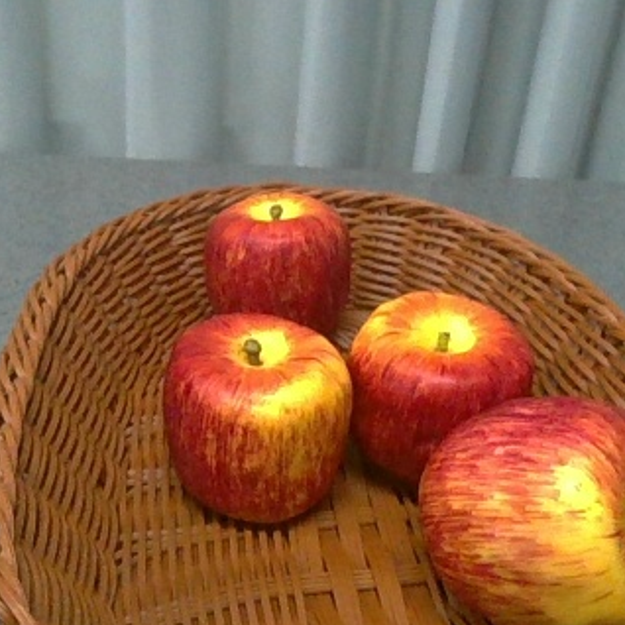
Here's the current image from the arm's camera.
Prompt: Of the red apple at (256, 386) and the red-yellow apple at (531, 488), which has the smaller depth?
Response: red-yellow apple

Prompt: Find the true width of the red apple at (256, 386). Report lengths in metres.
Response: 0.064

